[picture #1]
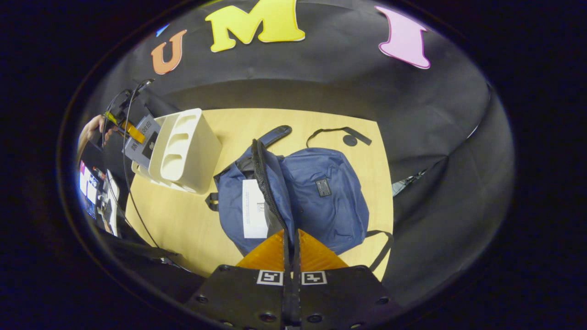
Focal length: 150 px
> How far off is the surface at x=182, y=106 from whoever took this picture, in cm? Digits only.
61.8
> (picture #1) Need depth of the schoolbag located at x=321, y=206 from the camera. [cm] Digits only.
37.6
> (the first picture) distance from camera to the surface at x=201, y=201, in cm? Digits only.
45.4
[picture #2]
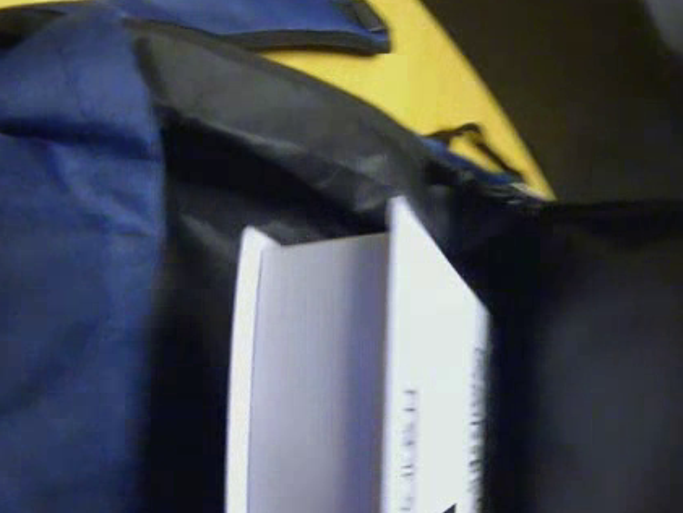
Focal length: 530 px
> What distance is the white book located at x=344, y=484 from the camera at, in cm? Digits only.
8.1
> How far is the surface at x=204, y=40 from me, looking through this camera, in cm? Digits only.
13.6
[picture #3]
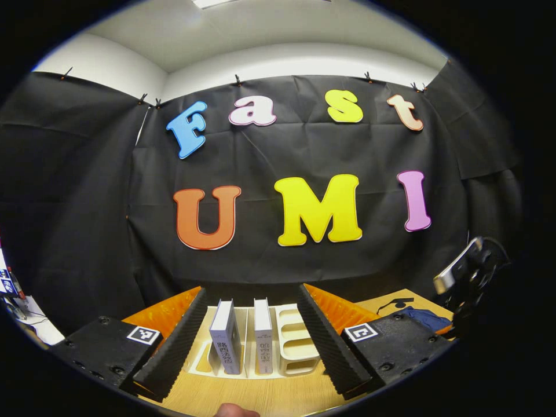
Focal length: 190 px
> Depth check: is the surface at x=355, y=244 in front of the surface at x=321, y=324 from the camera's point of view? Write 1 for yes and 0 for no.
0
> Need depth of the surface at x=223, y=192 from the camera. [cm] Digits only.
68.8
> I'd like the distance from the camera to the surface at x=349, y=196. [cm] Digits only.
69.2
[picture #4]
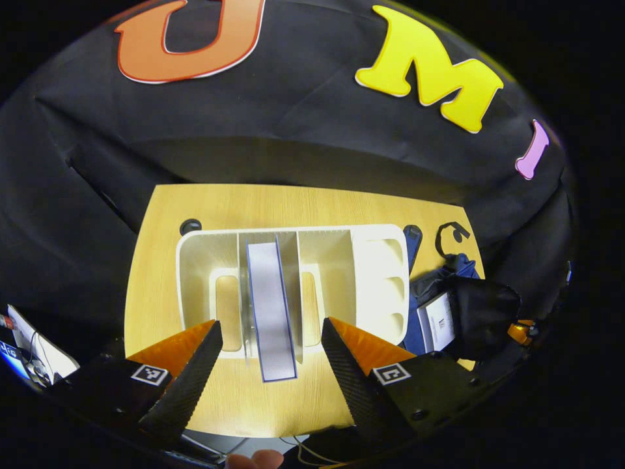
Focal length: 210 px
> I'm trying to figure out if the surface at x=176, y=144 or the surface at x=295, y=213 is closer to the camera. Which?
surface at x=176, y=144
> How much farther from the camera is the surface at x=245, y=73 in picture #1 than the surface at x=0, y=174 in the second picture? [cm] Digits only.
32.5
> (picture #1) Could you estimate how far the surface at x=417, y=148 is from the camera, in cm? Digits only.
54.1
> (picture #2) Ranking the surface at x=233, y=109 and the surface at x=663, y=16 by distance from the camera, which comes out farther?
surface at x=663, y=16
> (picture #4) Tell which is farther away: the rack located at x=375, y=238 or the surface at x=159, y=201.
surface at x=159, y=201
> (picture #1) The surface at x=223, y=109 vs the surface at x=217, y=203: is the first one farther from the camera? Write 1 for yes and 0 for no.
1
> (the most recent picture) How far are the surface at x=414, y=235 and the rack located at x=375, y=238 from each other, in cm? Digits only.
32.7
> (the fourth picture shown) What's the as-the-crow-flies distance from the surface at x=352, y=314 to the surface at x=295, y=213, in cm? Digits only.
31.0
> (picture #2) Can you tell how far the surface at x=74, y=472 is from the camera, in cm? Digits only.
9.2
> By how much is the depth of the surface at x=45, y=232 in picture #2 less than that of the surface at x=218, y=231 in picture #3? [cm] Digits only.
57.8
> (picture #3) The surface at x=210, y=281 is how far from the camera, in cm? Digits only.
65.6
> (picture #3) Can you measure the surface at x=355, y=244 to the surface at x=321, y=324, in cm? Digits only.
65.9
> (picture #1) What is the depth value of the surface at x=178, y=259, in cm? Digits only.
35.8
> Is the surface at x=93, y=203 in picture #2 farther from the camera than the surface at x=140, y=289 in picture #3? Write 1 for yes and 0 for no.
0
